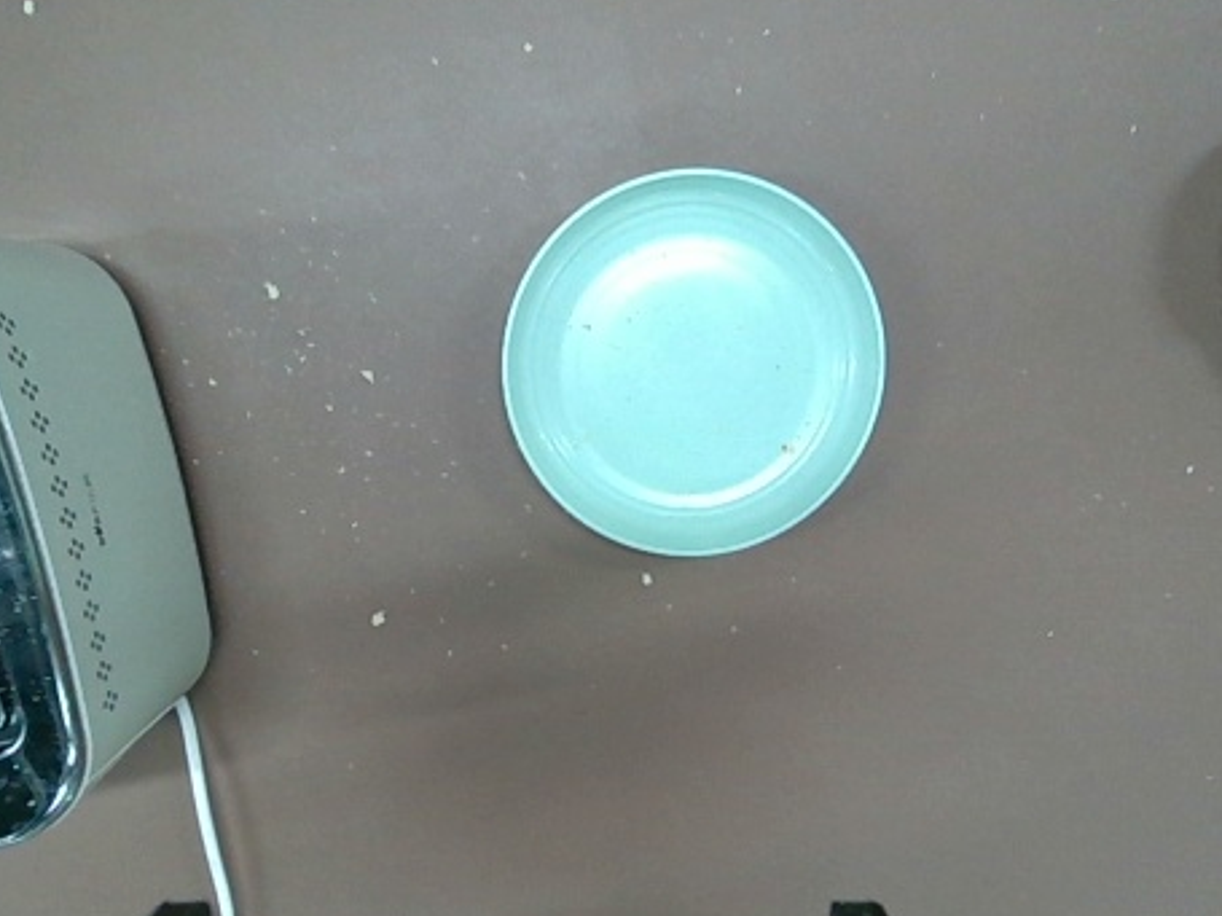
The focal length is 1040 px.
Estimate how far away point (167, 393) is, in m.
0.556
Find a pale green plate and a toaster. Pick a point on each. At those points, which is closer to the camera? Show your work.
Pale green plate: pixel (691, 361), depth: about 55.9 cm
Toaster: pixel (100, 546), depth: about 44.6 cm
Comparison: 44.6 < 55.9
Closer: toaster
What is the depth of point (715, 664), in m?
0.599
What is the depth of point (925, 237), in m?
0.555
